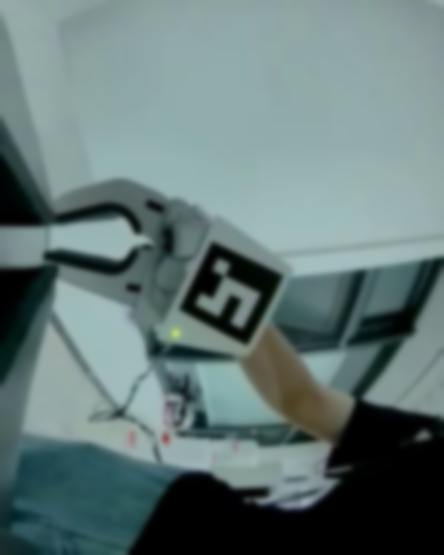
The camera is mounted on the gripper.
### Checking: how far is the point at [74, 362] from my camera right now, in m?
1.24m

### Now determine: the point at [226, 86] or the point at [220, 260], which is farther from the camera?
the point at [226, 86]

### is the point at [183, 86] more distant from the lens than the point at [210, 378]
no

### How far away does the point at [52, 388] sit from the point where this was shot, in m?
1.03m

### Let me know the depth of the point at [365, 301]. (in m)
1.42m

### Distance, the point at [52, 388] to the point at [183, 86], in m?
1.60m

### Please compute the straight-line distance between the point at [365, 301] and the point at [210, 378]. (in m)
1.33m

